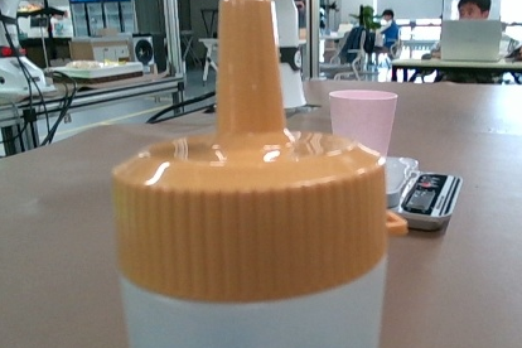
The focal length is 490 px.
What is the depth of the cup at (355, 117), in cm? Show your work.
Actual span ~ 6.7 cm
Opposite edges: (331, 114), (392, 124)
Apparent span = sqrt((392 - 331)**2 + (124 - 114)**2) = 62 px
Depth = focal length * actual span / apparent span = 490 * 6.7 / 62 = 53.0 cm
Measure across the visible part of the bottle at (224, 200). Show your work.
Actual span ~ 4.9 cm
Opposite edges: (115, 200), (385, 200)
Apparent span = 385 - 115 = 270 px
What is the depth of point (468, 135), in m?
0.90
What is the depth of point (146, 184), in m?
0.08
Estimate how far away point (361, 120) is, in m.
0.52
